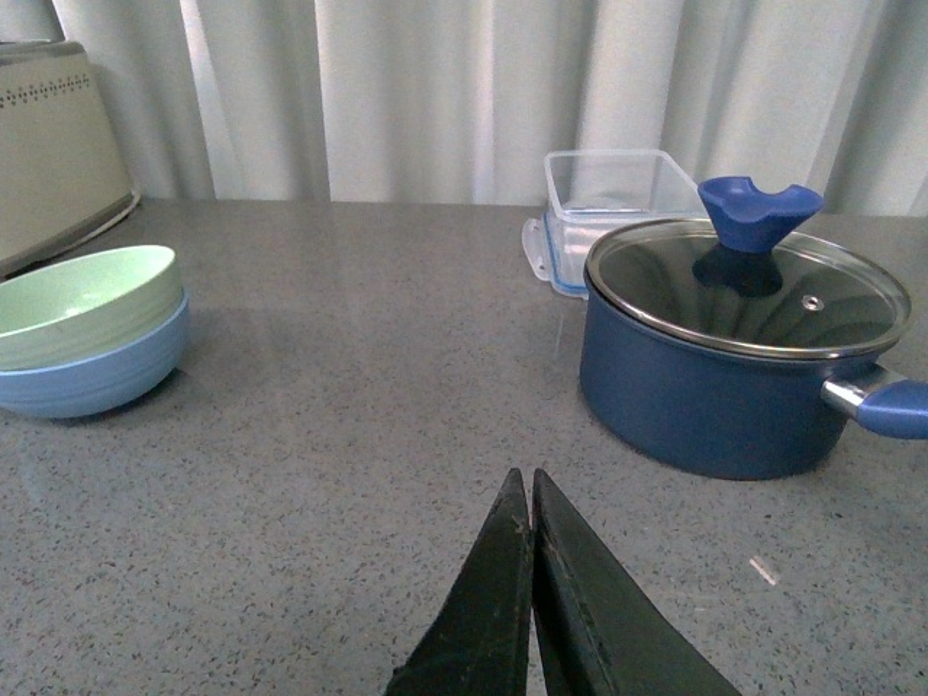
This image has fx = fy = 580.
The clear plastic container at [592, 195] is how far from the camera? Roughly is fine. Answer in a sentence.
The clear plastic container at [592, 195] appears at a camera distance of 667 millimetres.
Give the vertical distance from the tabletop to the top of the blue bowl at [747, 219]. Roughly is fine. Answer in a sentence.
Measured up from the tabletop, the highest point of the blue bowl at [747, 219] is at 136 millimetres.
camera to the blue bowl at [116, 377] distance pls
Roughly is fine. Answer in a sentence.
The blue bowl at [116, 377] appears at a camera distance of 329 millimetres.
